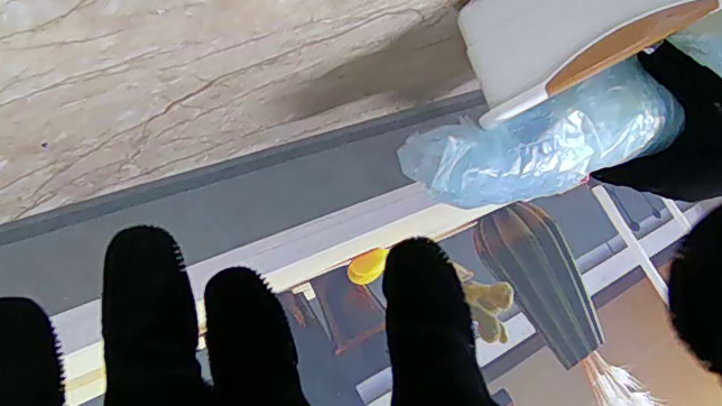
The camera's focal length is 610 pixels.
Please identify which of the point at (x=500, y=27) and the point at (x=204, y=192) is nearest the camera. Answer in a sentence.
The point at (x=500, y=27) is nearer.
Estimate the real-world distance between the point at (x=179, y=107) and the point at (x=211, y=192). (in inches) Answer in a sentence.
It's about 6 inches.
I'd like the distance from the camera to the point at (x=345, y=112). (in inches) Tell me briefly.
Maybe 24 inches.
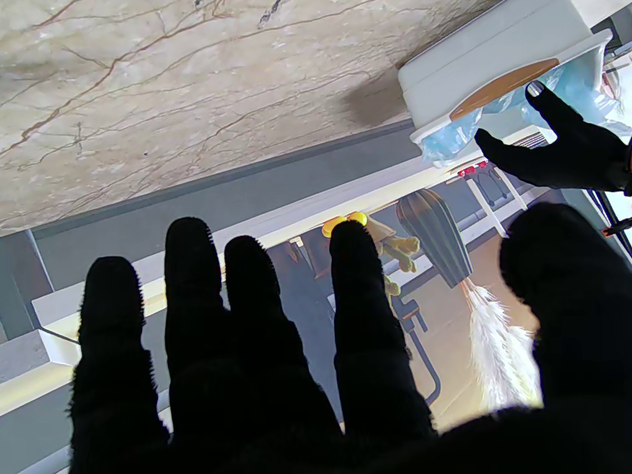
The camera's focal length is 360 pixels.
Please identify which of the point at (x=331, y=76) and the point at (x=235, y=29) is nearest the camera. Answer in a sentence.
The point at (x=235, y=29) is nearer.
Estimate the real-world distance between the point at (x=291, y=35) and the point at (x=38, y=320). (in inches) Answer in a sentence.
It's about 15 inches.
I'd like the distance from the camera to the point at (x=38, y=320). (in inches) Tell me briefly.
Maybe 15 inches.
